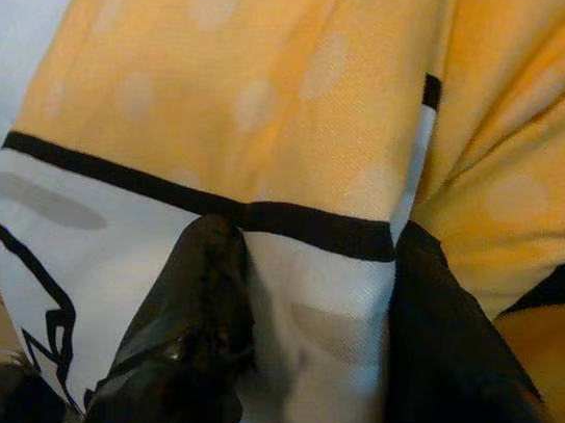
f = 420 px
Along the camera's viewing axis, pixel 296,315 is 7.2 cm out.
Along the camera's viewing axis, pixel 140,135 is 10.2 cm out.
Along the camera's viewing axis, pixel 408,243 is 7.7 cm out.
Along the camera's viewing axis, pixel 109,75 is 10.2 cm out.
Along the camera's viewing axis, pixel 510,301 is 9.6 cm out.
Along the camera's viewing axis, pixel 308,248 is 7.1 cm out.
